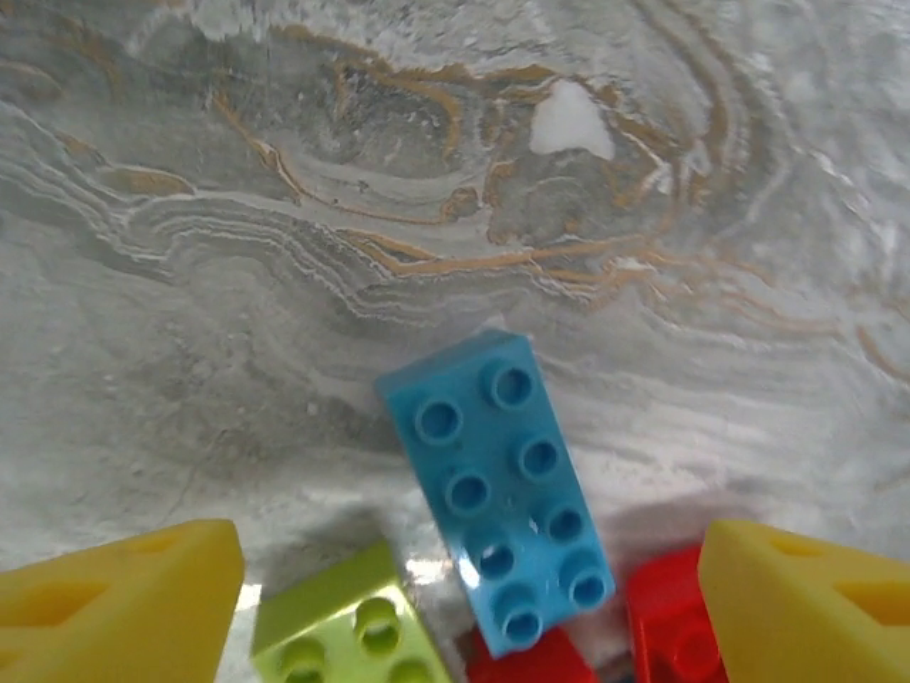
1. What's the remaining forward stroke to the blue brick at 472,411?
I'd say 0.027 m.
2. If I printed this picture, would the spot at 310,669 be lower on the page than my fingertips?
Yes.
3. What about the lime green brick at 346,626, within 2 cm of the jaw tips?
No.
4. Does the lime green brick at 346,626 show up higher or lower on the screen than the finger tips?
The lime green brick at 346,626 is lower in the image.
